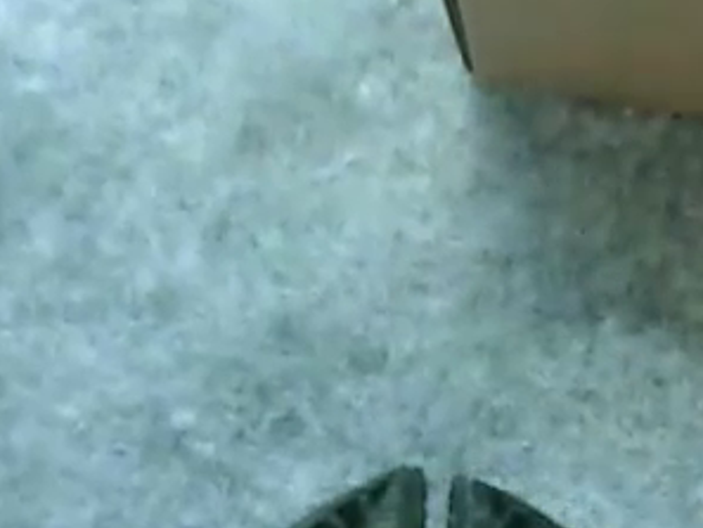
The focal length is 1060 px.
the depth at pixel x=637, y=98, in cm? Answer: Its depth is about 13.8 centimetres.
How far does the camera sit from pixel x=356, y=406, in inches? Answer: I'd say 5.6 inches.
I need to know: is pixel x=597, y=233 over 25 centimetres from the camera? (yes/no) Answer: No
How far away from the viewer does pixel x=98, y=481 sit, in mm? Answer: Somewhere near 148 millimetres.
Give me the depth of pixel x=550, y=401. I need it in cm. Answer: Pixel x=550, y=401 sits about 13.9 centimetres away.
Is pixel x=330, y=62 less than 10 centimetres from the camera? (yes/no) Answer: No
